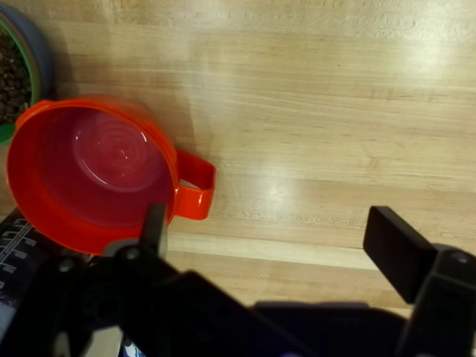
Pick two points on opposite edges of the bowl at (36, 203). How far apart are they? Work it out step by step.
Physical size ≈ 16.6 cm
Opposite edges: (9, 149), (209, 208)
Size in pixels = √((209 - 9)² + (208 - 149)²) = 209 px
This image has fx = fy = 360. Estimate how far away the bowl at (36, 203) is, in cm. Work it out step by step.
Distance = focal length · physical size / size in pixels = 360 · 16.6 / 209 = 28.6 cm
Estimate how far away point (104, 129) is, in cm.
33.9
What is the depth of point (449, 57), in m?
0.289
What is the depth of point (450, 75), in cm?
29.5
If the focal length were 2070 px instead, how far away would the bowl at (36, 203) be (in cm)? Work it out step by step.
Distance = focal length · physical size / size in pixels = 2070 · 16.6 / 209 = 164.4 cm
